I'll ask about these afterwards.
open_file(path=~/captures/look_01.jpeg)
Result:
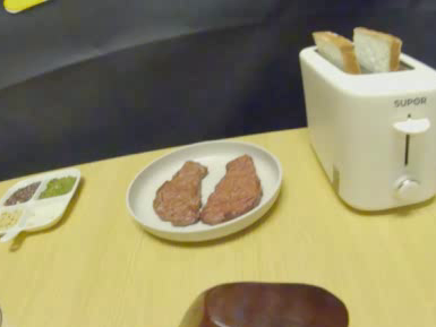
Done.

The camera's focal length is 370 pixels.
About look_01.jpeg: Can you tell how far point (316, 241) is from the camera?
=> Around 36.9 centimeters
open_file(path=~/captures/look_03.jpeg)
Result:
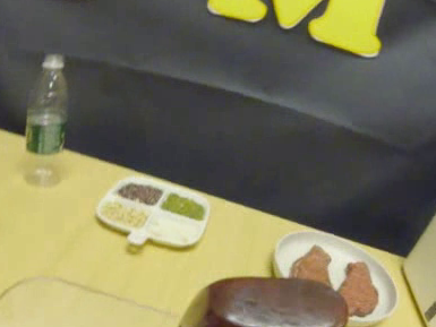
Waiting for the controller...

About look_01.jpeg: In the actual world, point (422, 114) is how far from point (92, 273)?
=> Around 40.7 centimeters
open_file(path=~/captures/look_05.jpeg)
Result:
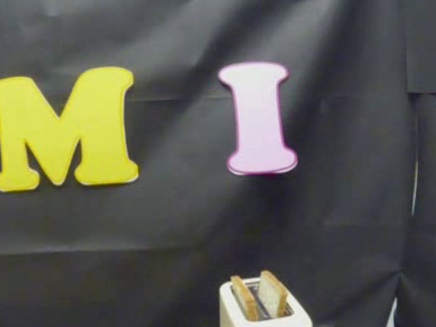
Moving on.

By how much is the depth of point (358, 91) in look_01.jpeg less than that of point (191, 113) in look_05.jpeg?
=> 53.8 centimeters
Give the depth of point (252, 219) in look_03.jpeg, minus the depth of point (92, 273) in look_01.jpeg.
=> 23.9 centimeters
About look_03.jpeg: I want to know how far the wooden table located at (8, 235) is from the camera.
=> Around 40.3 centimeters
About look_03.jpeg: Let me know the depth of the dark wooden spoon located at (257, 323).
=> Around 6.2 centimeters
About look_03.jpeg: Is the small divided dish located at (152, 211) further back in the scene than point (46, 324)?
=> Yes
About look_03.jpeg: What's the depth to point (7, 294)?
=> Around 30.9 centimeters
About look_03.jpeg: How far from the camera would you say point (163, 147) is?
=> Around 76.3 centimeters
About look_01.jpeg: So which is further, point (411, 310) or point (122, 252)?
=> Point (122, 252)
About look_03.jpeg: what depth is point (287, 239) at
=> Around 54.0 centimeters
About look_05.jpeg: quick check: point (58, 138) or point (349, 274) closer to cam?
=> Point (58, 138)
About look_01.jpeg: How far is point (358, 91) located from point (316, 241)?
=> Around 18.0 centimeters
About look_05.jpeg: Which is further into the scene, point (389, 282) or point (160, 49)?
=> Point (389, 282)
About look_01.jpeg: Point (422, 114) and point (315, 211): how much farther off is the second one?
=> Around 9.5 centimeters
